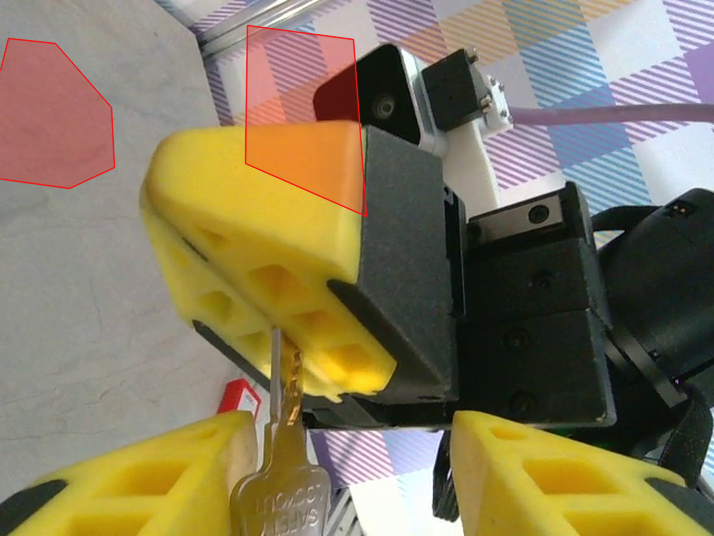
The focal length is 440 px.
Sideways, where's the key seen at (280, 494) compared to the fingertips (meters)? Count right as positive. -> -0.014
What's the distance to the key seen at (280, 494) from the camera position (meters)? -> 0.082
